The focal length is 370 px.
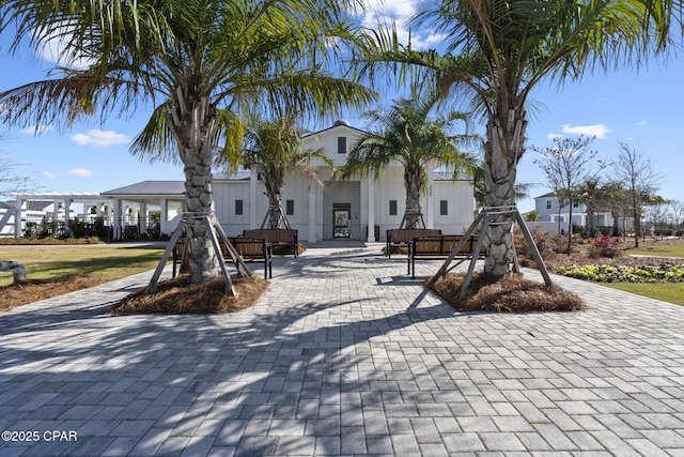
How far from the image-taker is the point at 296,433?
2.35 m

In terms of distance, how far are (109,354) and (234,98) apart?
18.0 feet

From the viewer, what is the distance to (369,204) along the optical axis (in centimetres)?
2020

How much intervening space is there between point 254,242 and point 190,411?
19.4 ft

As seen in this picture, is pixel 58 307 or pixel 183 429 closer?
pixel 183 429

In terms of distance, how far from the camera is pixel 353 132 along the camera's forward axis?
2133 cm

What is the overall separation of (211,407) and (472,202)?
76.9ft

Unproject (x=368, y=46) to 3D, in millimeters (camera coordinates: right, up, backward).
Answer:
(460, 3194, -6422)

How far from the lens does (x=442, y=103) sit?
305 inches

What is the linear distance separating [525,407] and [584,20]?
17.6 feet

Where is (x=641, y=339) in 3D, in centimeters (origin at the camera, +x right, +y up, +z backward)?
(341, -127, -416)

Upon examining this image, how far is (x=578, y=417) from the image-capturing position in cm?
253

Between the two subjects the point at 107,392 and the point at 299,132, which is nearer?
the point at 107,392

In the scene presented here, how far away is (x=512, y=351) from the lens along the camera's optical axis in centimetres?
381

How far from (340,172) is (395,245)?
552 cm

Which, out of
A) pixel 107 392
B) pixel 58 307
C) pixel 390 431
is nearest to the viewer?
pixel 390 431

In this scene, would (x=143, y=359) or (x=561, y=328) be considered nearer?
(x=143, y=359)

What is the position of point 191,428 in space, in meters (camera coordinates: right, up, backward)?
(-0.99, -1.32, -2.41)

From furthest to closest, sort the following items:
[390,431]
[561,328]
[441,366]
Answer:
[561,328] → [441,366] → [390,431]

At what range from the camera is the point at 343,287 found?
7.50m

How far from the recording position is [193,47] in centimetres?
614

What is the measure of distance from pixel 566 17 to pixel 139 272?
10.9 meters

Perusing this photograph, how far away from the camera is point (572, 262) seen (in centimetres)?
1109
